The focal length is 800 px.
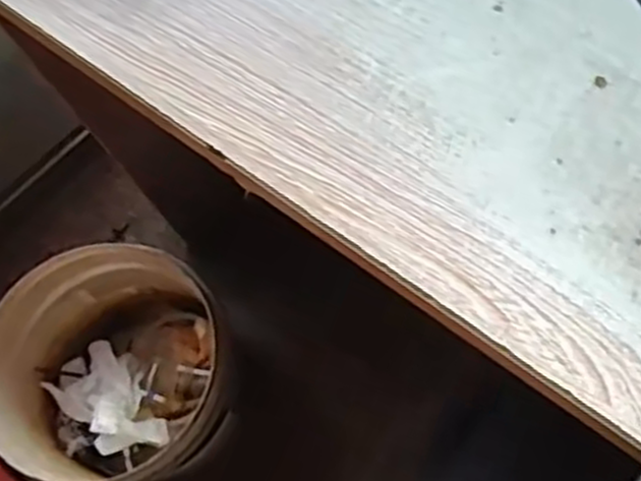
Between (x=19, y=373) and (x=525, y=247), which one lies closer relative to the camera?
(x=525, y=247)

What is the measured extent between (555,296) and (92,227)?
3.283ft

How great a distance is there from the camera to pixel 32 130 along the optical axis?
1.40 m

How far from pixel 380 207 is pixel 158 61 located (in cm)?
13.9

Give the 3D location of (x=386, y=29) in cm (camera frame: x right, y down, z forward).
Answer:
(3.3, -10.8, 40.3)

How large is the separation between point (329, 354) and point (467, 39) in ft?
2.65

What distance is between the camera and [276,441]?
1.14 metres

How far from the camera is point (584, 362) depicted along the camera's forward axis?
337 millimetres

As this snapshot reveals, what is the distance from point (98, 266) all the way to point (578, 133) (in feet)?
2.46

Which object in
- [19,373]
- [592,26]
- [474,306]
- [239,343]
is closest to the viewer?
[474,306]

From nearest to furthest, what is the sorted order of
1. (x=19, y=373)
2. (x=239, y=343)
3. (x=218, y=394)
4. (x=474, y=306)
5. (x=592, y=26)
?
1. (x=474, y=306)
2. (x=592, y=26)
3. (x=218, y=394)
4. (x=19, y=373)
5. (x=239, y=343)

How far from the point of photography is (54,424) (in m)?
1.02

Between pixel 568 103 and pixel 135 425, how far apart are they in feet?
2.45

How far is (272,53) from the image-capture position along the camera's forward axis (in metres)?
0.41

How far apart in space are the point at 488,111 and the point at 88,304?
755mm

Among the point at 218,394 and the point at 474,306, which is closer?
the point at 474,306

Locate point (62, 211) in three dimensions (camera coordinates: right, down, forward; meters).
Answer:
(-0.367, -0.045, 1.210)

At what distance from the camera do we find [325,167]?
38.1 centimetres

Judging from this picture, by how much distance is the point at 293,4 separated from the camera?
0.42 metres

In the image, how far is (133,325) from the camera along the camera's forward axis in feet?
3.54

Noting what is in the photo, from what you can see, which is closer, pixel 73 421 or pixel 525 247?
pixel 525 247

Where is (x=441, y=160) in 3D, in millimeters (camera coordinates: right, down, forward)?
(58, -38, 377)

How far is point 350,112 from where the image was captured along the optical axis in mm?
389
